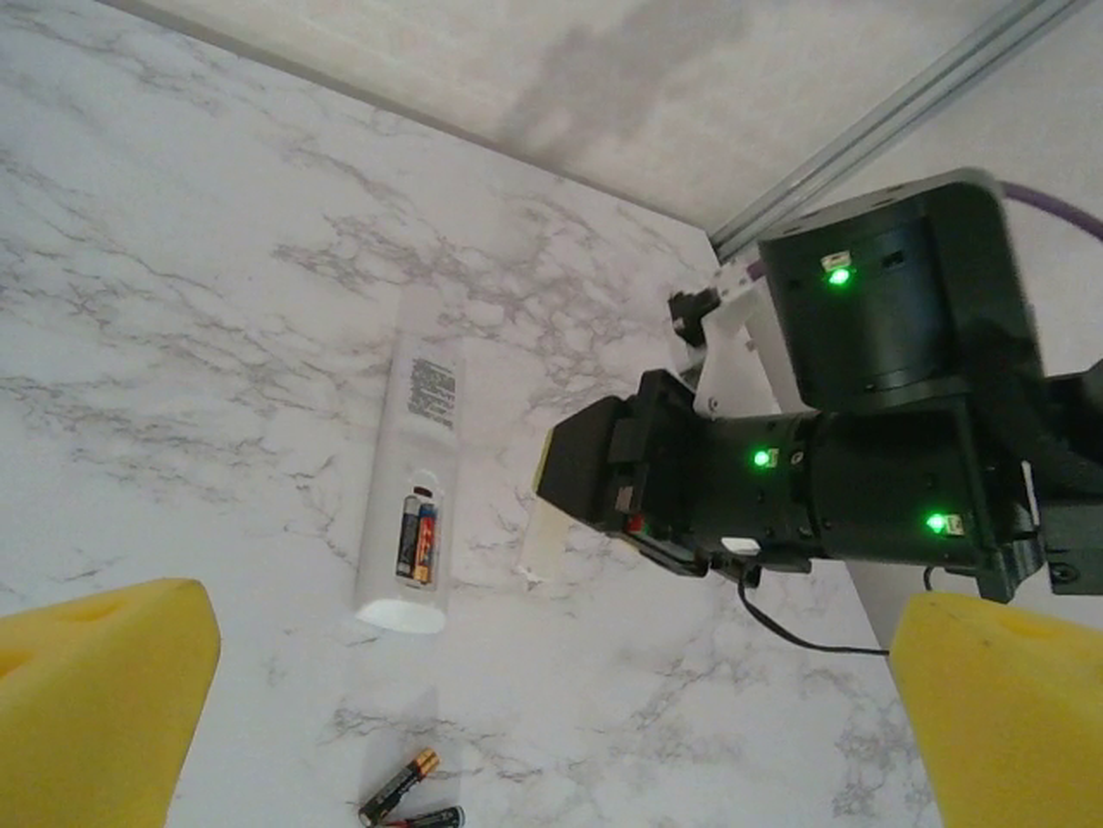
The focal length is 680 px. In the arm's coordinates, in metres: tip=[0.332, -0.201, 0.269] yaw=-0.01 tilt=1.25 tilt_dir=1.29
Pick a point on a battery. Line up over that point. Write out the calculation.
Battery: at (423, 766)
Going straight down, the gripper lands at: (137, 790)
Error right in the image: about 0.119 m
Error up in the image: about 0.020 m
Image right, in the arm's axes = (cos(yaw), sin(yaw)) = (cos(-0.01), sin(-0.01)) = (1.000, -0.010)
Image up, in the arm's axes = (-sin(yaw), cos(yaw)) = (0.010, 1.000)
Move = error right * image right + error up * image up = 0.119 * (1.000, -0.010) + 0.020 * (0.010, 1.000) = (0.119, 0.019) m
New position = tip + move = (0.332, -0.201) + (0.119, 0.019) = (0.451, -0.182) m
Length of the move = sqrt(0.119^2 + 0.019^2) = 0.121 m
Lined up already (within 0.02 m)? 0.121 >= 0.02, so no
